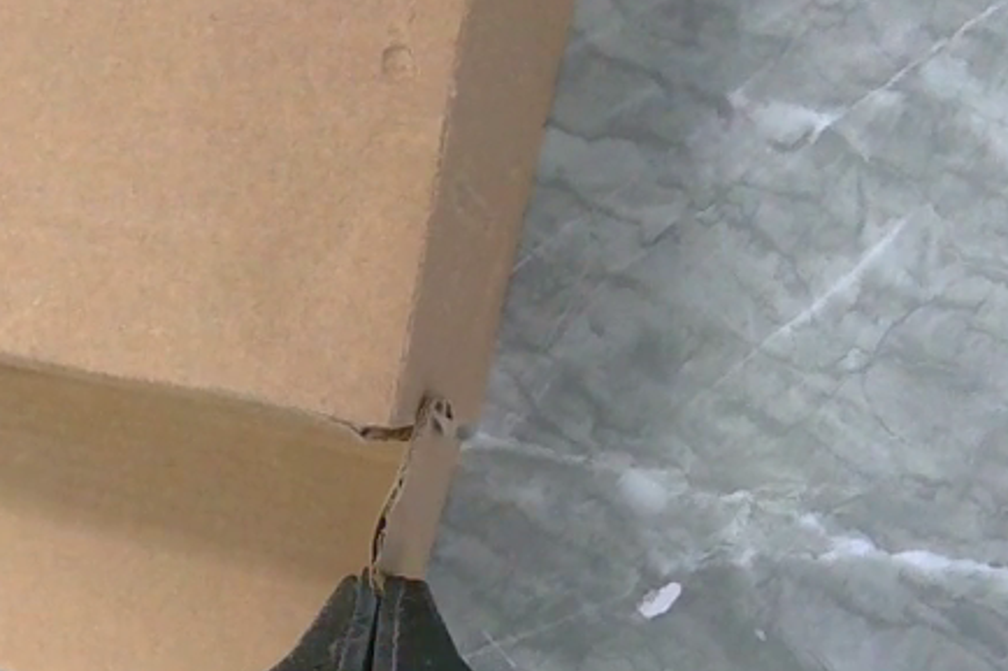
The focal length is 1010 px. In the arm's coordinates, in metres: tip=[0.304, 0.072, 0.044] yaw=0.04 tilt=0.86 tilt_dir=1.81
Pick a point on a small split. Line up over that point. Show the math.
Small split: pixel (409, 428)
Spot straight below the gripper: (440, 573)
Gap right in the picture ≈ 0.008 m (measured parallel to the ground, though from here the point appears left of the landing spot)
Gap up in the picture ≈ 0.026 m
Picture right, in the arm's axes = (cos(yaw), sin(yaw)) = (cos(0.04), sin(0.04)) = (0.999, 0.040)
Picture up, in the arm's axes = (-sin(yaw), cos(yaw)) = (-0.040, 0.999)
Move = gap right * picture right + gap up * picture up = 0.008 * (0.999, 0.040) + 0.026 * (-0.040, 0.999) = (0.007, 0.026) m
New position = tip + move = (0.304, 0.072) + (0.007, 0.026) = (0.311, 0.098) m
Distance to move = sqrt(0.007^2 + 0.026^2) = 0.027 m
Lined up before moving (within 0.02 m)? 0.027 >= 0.02, so no
